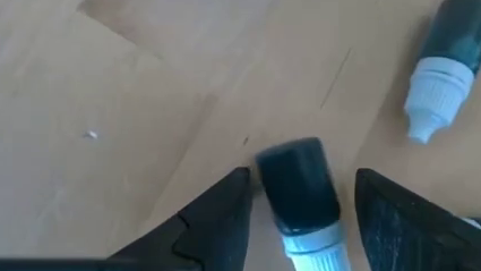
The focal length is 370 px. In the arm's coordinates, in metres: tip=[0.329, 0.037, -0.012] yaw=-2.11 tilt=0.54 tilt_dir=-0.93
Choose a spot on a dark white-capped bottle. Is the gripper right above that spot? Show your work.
Dark white-capped bottle: at (299, 193)
Spot straight below the gripper: (299, 197)
Error right in the image ~ -0.006 m
Error up in the image ~ 0.002 m
Image right, in the arm's axes = (cos(yaw), sin(yaw)) = (cos(-2.11), sin(-2.11)) = (-0.513, -0.858)
Image up, in the arm's axes = (-sin(yaw), cos(yaw)) = (0.858, -0.513)
Move = error right * image right + error up * image up = -0.006 * (-0.513, -0.858) + 0.002 * (0.858, -0.513) = (0.005, 0.004) m
Target = tip + move = (0.329, 0.037) + (0.005, 0.004) = (0.334, 0.041) m
Length of the move = sqrt(0.005**2 + 0.004**2) = 0.006 m
Lined up (within 0.02 m)? 0.006 < 0.02, so yes
